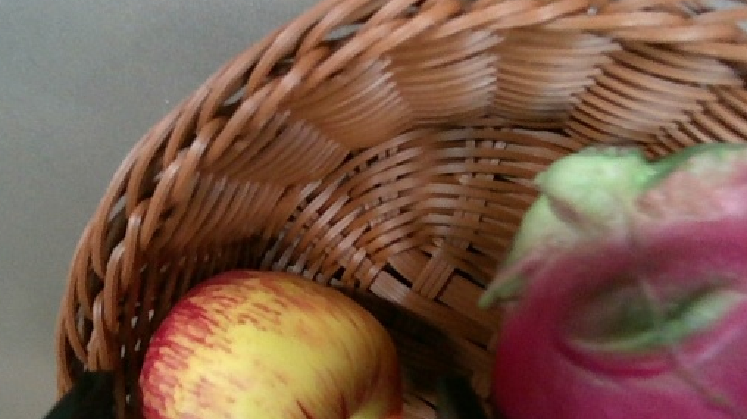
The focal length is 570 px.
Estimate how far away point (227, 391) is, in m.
0.126
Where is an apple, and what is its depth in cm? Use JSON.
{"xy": [272, 381], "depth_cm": 12.7}
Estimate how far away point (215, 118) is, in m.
0.129
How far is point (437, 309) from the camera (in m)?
0.181
